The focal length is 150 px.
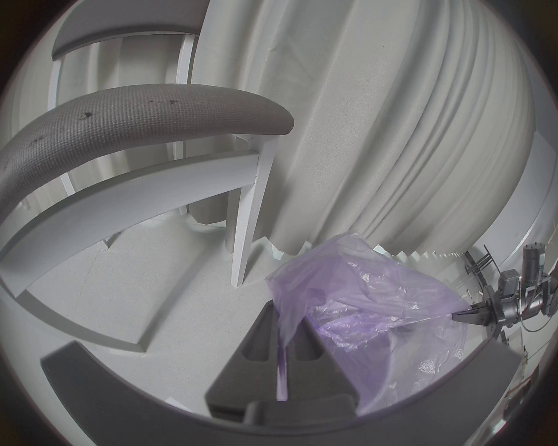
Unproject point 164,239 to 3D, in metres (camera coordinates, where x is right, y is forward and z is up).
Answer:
(-0.396, 0.452, -0.058)

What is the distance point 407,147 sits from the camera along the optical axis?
27.6 centimetres

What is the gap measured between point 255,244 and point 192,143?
1.302ft

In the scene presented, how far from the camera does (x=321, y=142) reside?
31.6cm

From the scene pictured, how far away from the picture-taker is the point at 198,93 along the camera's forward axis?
0.07 m

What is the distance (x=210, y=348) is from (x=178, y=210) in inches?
20.39

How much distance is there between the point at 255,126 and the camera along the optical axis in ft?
0.36

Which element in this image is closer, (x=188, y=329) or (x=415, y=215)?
(x=188, y=329)

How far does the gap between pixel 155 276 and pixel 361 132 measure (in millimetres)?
651

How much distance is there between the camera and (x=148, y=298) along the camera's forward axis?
0.31m

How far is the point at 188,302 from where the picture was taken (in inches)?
13.58

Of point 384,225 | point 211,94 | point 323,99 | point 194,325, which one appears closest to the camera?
point 211,94

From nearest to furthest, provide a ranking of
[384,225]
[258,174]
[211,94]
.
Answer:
[211,94], [258,174], [384,225]

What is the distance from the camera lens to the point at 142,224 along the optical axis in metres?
0.46

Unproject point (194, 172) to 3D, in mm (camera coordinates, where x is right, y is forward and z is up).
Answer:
(-73, 119, 45)

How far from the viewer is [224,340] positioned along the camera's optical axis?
0.31 m

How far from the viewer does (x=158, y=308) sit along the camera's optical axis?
302 millimetres

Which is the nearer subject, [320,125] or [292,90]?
[292,90]

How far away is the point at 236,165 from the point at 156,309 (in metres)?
0.43

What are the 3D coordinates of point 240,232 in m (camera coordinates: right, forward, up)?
(-0.067, 0.266, -0.016)

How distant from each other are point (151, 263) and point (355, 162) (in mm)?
688

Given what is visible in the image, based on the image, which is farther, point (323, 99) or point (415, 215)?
point (415, 215)

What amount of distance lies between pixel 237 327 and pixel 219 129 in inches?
16.92
